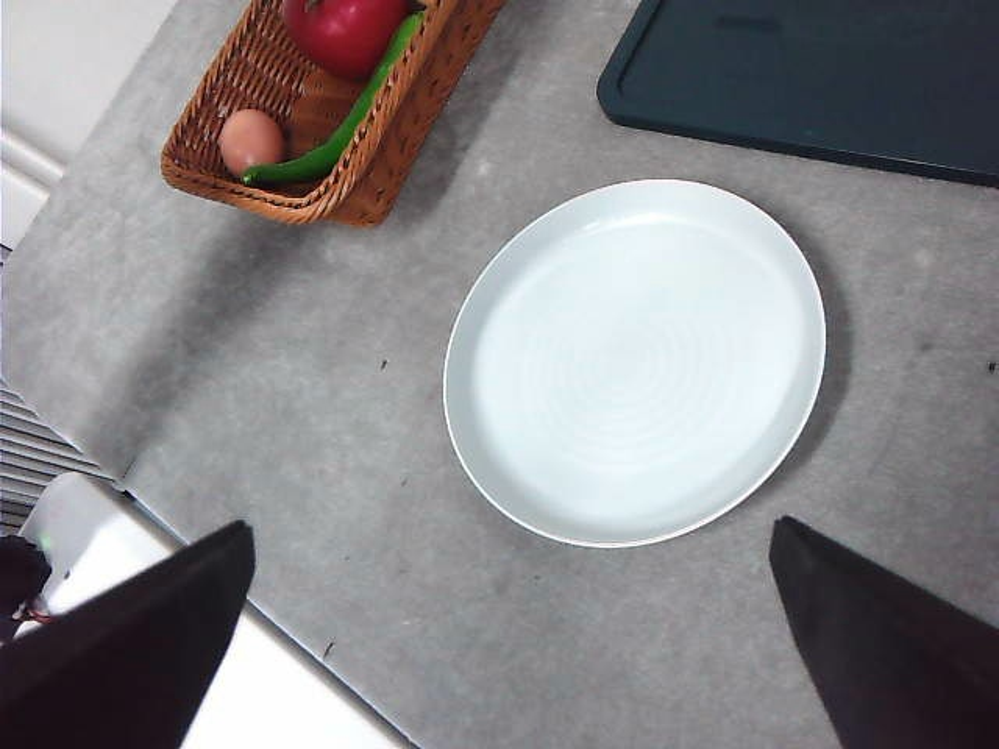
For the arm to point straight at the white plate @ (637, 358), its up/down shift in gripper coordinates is 4.5 centimetres down.
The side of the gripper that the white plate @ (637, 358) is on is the right.
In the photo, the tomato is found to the left of the gripper.
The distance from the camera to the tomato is 46.8 centimetres.
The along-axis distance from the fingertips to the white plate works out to 21.7 centimetres.
